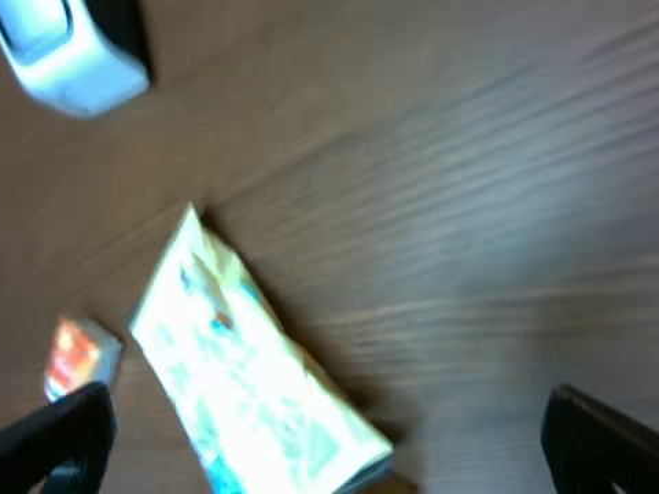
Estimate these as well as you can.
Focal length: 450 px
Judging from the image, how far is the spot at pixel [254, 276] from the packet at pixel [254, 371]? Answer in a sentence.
Measured point to point, the spot at pixel [254, 276] and the packet at pixel [254, 371] are 7.3 cm apart.
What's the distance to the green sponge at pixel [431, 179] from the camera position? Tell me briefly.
There isn't a green sponge in this view.
